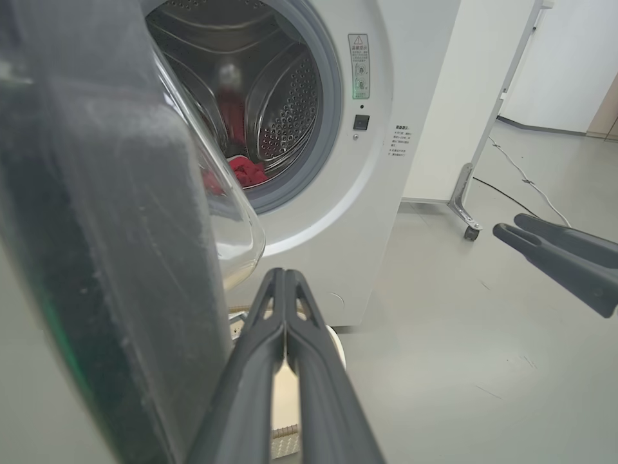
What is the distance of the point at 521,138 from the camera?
2.544 metres

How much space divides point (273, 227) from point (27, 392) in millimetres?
491

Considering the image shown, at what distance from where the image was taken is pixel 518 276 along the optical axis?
0.968 meters

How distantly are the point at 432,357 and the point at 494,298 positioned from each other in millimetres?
318

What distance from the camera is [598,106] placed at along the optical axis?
9.211ft

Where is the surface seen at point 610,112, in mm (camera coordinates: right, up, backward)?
(2694, 1069, -2830)

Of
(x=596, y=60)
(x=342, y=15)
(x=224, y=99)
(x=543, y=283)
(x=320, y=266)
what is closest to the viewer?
(x=342, y=15)

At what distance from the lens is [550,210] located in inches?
57.50

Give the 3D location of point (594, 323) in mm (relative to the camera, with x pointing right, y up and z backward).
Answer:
(737, -237, -835)

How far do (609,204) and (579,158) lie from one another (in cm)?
86.1

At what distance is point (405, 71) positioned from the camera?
0.400m

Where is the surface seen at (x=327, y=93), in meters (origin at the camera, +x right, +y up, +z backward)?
(0.024, 0.180, -0.411)

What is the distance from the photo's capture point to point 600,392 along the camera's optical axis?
662 millimetres

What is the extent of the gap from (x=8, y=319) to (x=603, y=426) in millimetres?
1168

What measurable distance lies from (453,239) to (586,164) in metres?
1.815

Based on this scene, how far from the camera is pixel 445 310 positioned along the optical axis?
2.629 ft

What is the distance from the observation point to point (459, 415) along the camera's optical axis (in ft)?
1.893

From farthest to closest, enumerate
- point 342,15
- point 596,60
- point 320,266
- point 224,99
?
1. point 596,60
2. point 224,99
3. point 320,266
4. point 342,15

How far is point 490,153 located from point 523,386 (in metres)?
1.833

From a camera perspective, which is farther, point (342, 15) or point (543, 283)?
point (543, 283)

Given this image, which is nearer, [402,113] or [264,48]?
[402,113]

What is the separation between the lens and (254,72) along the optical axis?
2.177ft

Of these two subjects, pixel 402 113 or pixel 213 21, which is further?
pixel 213 21
